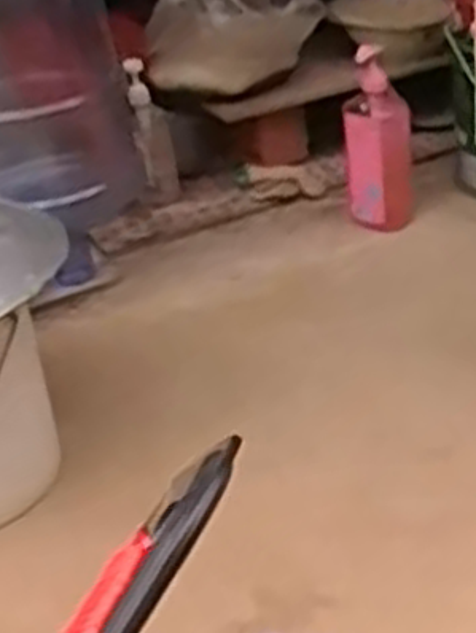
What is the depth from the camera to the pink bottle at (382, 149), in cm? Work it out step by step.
Edges: (372, 45), (379, 230)
Physical size across the view: about 27.8 cm
Size in the image = sqrt((379 - 372)^2 + (230 - 45)^2) = 185 px
Focal length: about 1090 px
Depth = focal length * physical size / size in the image = 1090 * 27.8 / 185 = 163.8 cm
